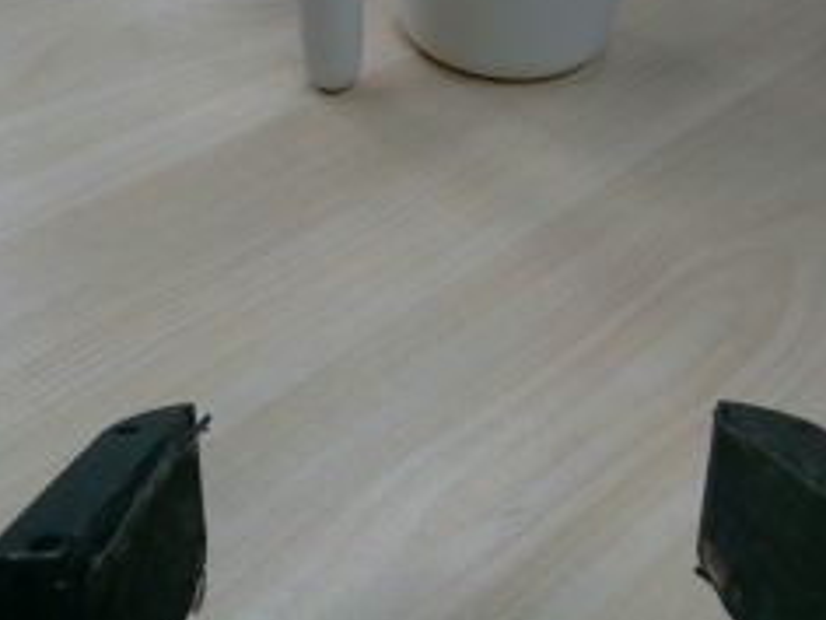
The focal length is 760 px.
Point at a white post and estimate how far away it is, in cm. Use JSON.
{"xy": [330, 29], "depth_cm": 20.8}
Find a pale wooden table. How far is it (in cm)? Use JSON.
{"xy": [407, 327], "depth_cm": 17.5}
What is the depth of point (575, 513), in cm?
14.9
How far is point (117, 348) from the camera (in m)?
0.167
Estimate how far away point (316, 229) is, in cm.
19.2
